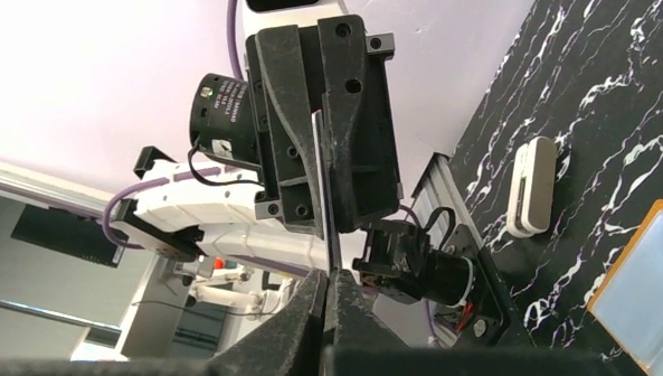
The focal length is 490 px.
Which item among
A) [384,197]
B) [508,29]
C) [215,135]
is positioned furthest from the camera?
[508,29]

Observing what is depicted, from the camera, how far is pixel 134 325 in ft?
3.123

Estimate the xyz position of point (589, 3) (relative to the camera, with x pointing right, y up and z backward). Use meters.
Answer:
(0.289, 0.205, -0.540)

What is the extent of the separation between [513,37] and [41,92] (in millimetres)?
729

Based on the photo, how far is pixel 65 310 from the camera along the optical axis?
301.0cm

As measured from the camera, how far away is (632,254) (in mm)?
347

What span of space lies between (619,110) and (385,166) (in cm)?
30.9

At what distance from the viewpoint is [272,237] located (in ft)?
1.788

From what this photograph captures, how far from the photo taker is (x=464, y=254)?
24.12 inches

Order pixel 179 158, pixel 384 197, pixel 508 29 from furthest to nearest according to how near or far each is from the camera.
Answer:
pixel 179 158
pixel 508 29
pixel 384 197

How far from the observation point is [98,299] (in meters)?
3.097

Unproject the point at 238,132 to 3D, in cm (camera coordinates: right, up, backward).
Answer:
(-6.1, 3.6, -32.5)

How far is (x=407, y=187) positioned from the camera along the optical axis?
87.5cm

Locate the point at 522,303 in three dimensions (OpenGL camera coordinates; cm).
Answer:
(19.3, -11.7, -47.3)

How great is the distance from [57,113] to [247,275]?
35.52 inches

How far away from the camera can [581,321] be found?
0.388 m

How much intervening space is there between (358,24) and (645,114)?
30.0 cm

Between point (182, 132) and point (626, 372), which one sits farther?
point (182, 132)

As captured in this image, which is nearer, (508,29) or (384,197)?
(384,197)

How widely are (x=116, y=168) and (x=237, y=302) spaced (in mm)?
783

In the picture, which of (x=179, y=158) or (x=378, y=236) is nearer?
(x=378, y=236)

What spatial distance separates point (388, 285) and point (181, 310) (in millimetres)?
703

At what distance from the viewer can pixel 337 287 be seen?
0.394 ft
